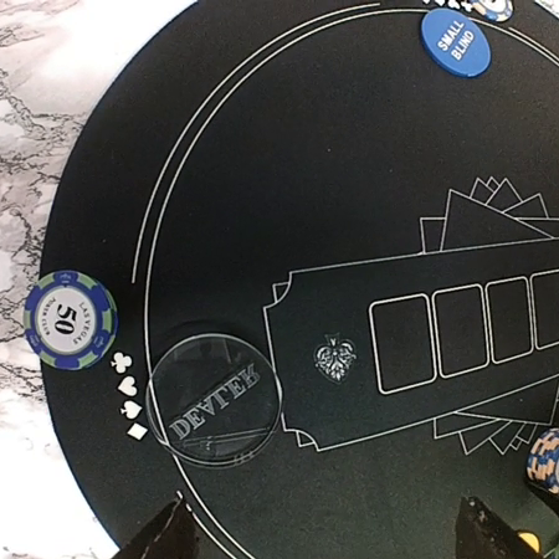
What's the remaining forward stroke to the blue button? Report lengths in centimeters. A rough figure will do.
19
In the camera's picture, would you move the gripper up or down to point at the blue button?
up
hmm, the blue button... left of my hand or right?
right
